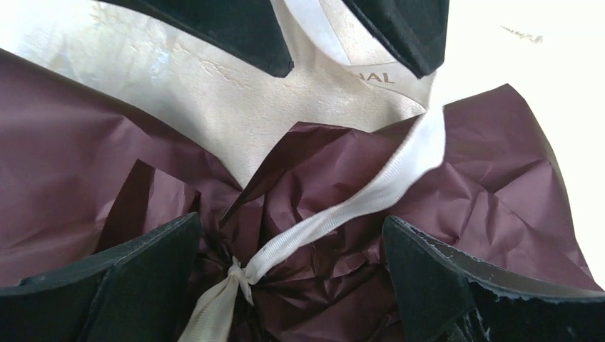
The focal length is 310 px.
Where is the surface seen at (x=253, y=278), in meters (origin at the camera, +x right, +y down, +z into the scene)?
(-0.024, 0.048, 0.138)

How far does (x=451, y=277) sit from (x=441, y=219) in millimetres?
65

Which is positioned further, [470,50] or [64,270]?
[470,50]

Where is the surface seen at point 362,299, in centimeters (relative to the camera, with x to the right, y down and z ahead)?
(2.6, 5.8, 14.0)

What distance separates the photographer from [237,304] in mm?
146

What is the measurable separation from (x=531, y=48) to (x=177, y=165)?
21.1cm

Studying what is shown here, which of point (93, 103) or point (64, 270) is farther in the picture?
point (93, 103)

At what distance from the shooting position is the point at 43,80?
0.150m

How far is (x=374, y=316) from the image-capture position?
137mm

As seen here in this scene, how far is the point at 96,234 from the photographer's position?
0.173 metres

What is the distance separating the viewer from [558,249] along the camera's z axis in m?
0.137

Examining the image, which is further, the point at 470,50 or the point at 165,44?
the point at 165,44

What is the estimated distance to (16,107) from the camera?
0.459 ft

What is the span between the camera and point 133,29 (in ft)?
0.695

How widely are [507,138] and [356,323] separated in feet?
0.377

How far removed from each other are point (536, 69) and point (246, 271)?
0.634ft

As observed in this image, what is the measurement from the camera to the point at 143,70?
0.209 m

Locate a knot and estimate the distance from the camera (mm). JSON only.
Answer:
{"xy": [239, 274], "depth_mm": 143}
